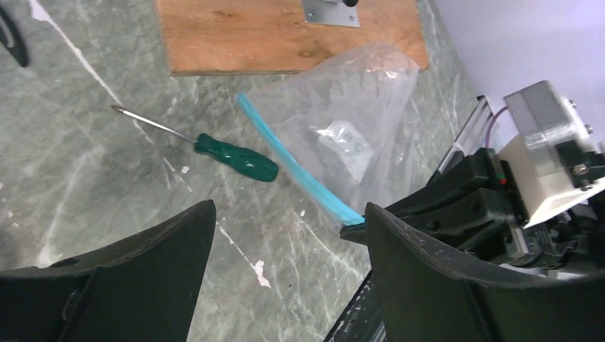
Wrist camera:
Input: Let me know the depth of the green-handled screwdriver at (235, 157). Use millimetres. Use a full sentence.
Output: Seen from the camera, the green-handled screwdriver at (235, 157) lies at a depth of 299 millimetres.
Input: Which of these is closer to the viewer: pixel (155, 306) or pixel (192, 159)? Use a full sentence.
Output: When pixel (155, 306) and pixel (192, 159) are compared by distance to the camera, the closer is pixel (155, 306).
Input: please estimate depth for pixel (342, 110)
Use millimetres. Use a full sentence.
Output: The distance between the lens and pixel (342, 110) is 337 millimetres.
Input: How far off is pixel (347, 23) from whoever took this picture, in millimetres? Use a full sentence.
Output: Pixel (347, 23) has a depth from the camera of 420 millimetres.
Input: Could you check if pixel (426, 221) is closer to the camera than 450 millimetres? True or false?
Output: True
Input: How far off is pixel (89, 190) from whoever took this picture, in millimetres? Use a full sentence.
Output: The depth of pixel (89, 190) is 244 millimetres.
